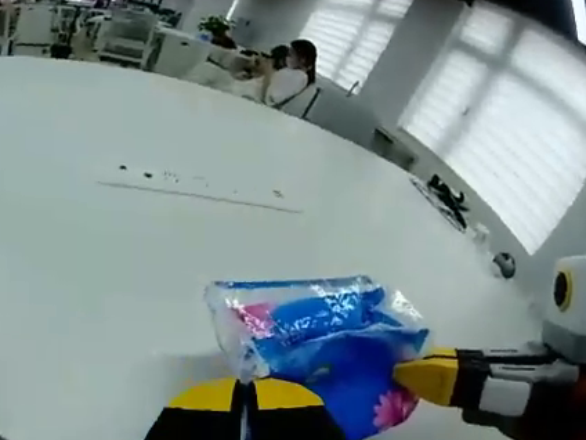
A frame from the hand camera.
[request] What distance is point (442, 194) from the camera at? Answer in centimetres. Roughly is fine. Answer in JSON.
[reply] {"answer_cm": 150}
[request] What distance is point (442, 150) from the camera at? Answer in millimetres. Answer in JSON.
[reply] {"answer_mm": 2334}
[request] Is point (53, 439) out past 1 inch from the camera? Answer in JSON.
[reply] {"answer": true}
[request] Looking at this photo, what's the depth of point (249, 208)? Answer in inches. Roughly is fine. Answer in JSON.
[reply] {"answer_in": 15}
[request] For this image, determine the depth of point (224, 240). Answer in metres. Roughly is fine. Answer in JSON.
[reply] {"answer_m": 0.30}
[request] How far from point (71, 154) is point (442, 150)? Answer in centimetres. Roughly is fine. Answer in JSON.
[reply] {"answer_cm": 268}
